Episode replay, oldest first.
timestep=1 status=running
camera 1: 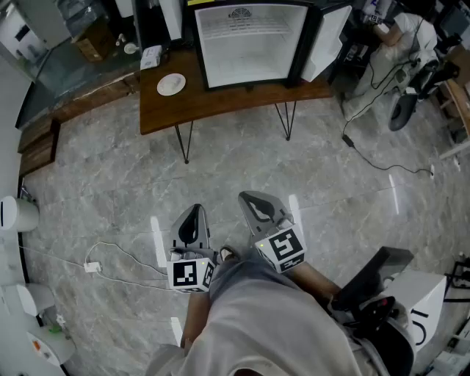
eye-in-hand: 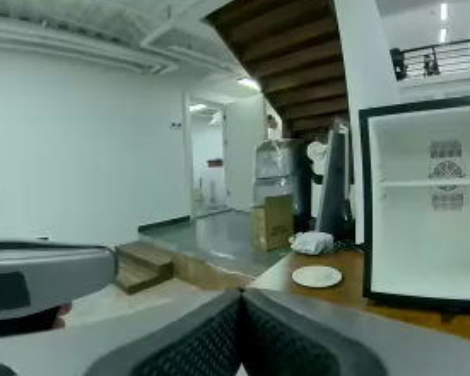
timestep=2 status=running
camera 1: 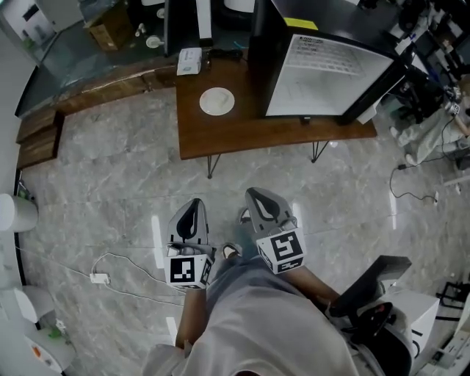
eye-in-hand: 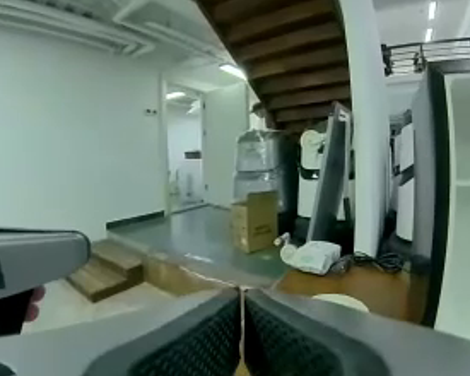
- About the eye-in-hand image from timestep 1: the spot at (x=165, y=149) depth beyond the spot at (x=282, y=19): 7.3ft
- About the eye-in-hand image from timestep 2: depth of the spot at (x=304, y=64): 12.0ft
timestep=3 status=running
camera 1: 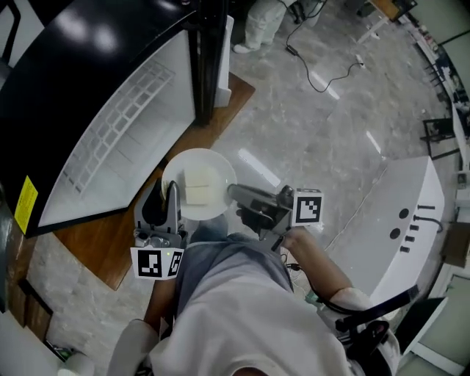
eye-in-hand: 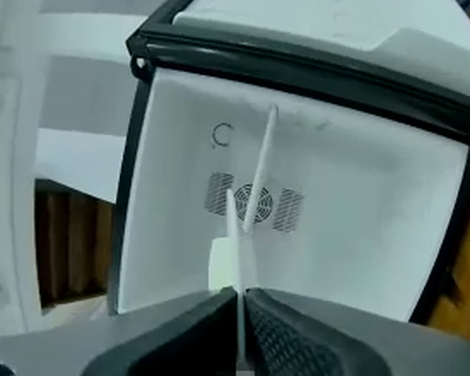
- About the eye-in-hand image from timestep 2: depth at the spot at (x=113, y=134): 14.5ft
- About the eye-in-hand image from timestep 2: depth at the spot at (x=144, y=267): 11.3ft
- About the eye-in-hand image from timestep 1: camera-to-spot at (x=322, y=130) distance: 16.6ft
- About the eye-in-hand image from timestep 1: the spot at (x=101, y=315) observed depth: 9.6ft
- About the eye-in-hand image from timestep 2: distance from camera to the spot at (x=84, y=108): 12.9ft
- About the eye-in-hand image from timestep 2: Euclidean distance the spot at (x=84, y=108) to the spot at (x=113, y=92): 2.2ft
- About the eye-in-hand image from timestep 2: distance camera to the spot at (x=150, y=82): 16.2ft
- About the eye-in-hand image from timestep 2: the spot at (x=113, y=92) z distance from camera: 14.2ft
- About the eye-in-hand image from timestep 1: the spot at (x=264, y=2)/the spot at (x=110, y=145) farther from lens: the spot at (x=110, y=145)
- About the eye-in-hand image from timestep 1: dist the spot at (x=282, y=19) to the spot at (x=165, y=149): 11.7ft
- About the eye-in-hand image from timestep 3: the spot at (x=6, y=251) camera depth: 7.4ft
